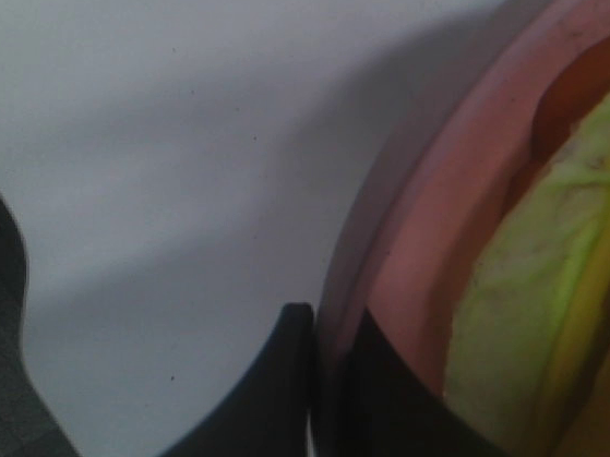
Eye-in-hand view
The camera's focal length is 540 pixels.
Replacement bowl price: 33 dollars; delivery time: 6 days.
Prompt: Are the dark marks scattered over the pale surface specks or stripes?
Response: Specks

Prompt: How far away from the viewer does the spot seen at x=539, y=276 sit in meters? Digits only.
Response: 0.110

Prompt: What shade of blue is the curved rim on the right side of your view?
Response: Pink

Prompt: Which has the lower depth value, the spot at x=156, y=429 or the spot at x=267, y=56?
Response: spot at x=267, y=56

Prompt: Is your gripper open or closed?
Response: It looks closed

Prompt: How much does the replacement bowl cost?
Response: The replacement bowl costs 33 dollars.

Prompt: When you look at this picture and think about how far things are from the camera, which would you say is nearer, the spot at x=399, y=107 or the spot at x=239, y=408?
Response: spot at x=239, y=408

